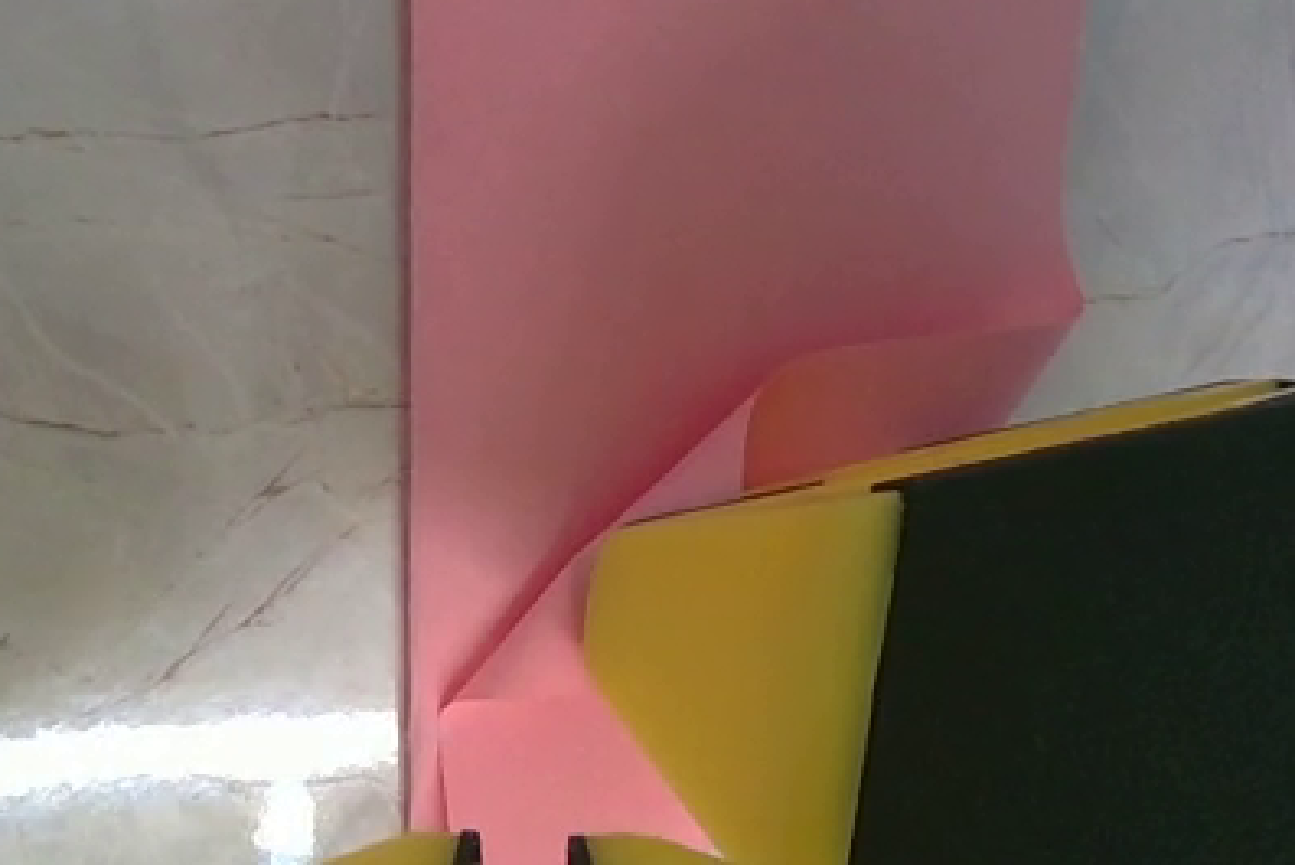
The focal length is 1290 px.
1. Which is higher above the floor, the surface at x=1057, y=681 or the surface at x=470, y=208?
The surface at x=1057, y=681.
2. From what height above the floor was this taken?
Around 10.2 centimeters.
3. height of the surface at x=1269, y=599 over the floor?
Around 6.5 centimeters.
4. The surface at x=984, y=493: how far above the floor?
Around 4.9 centimeters.
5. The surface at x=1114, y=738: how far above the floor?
Around 6.0 centimeters.
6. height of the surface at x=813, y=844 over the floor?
Around 4.5 centimeters.
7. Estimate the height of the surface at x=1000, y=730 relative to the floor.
Around 5.4 centimeters.
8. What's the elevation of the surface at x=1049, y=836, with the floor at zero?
Around 5.8 centimeters.
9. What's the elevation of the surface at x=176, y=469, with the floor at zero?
Around 0.0 centimeters.
